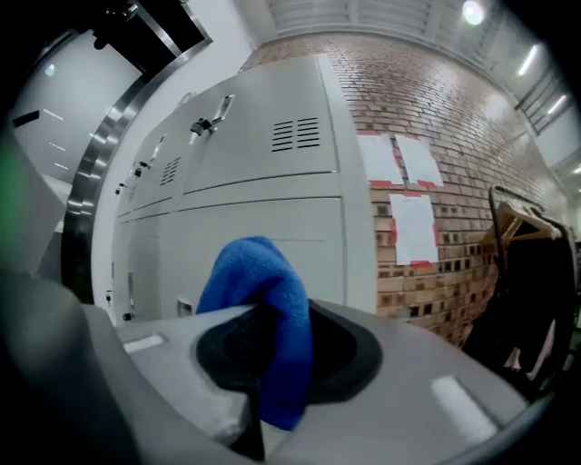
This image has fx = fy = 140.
Input: Tell me the distance from the camera to the blue cloth @ (x=292, y=329). I need it in cm.
Output: About 7.9cm
Input: What's the spatial distance between the spot at (x=392, y=168) and the grey door @ (x=264, y=219)? I need it in cm.
Output: About 68.5cm
Input: What's the distance between the blue cloth @ (x=292, y=329) and the spot at (x=241, y=260)? I need it in cm.
Output: About 5.9cm
Input: For this image, determine the depth of the grey door @ (x=264, y=219). I need it in cm.
Output: About 15.6cm
Input: What's the camera's distance to the spot at (x=324, y=238)? I need it in cm.
Output: About 13.7cm
